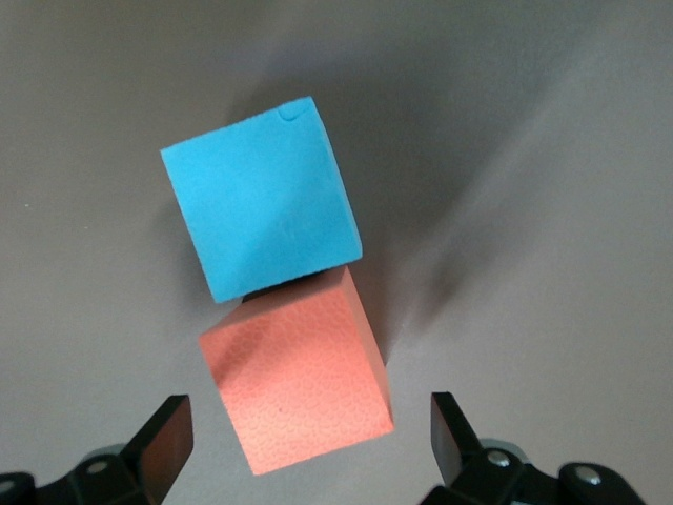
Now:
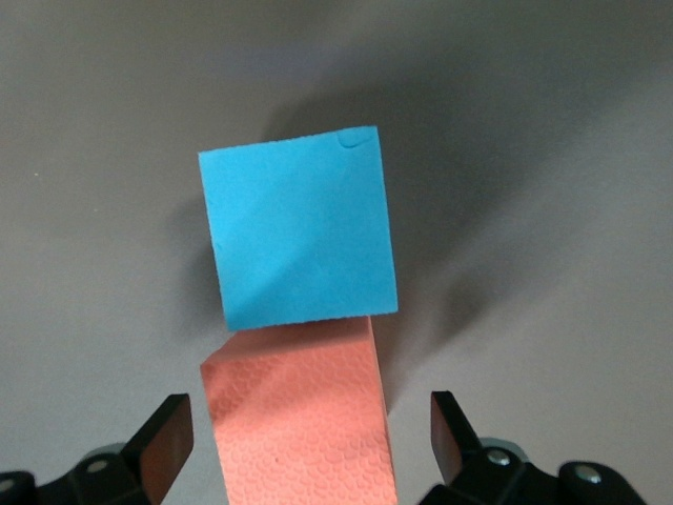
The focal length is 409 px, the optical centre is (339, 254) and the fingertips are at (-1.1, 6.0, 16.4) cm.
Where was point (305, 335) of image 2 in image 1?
[286, 295]
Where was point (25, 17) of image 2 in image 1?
out of view
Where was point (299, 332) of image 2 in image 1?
[281, 295]
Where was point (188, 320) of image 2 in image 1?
[188, 312]
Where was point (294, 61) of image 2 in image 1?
[239, 56]
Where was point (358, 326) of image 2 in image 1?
[330, 279]
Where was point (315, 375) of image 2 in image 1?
[298, 327]
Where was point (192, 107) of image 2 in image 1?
[155, 115]
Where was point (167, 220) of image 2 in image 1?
[152, 224]
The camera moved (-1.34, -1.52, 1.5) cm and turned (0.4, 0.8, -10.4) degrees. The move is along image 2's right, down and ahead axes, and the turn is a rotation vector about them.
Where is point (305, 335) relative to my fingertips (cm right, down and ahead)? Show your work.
Match in image 1: (286, 295)
Lens distortion: small
Without the rotation = (286, 295) rotated by (-0.4, -0.8, 10.4) degrees = (273, 287)
Parallax in y = 287 - 335 = -48 px
Pixels from centre = 287 - 254 = 33 px
Depth = (focal length * move down - pixels from centre * move ahead) / parallax = (409 * (-1.52) - 33 * 1.5) / (-48) = (-621.68 - 49.5) / (-48) = -671.18 / (-48) = 14.0 cm
Right of the camera = (x - centre x) * depth / focal length = (305 - 339) * 14.0 / 409 = -1.2 cm
Down from the camera = (y - centre y) * depth / focal length = (335 - 254) * 14.0 / 409 = 2.8 cm
From the fingertips = (right, down, depth) - fingertips = (-1.2, 2.8, 14.0) - (-1.1, 6.0, 16.4) = (-0.1, -3.2, -2.4) cm
Between the fingers? no
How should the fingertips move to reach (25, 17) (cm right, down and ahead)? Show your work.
Match in image 1: out of view, so can't triangulate
Depth ~ 18.7 cm
Right of the camera ~ -14.5 cm
Down from the camera ~ -10.9 cm
From the fingertips = (right, down, depth) - fingertips = (-14.5, -10.9, 18.7) - (-1.1, 6.0, 16.4) = (-13.4, -16.9, 2.3) cm
Between the fingers? no
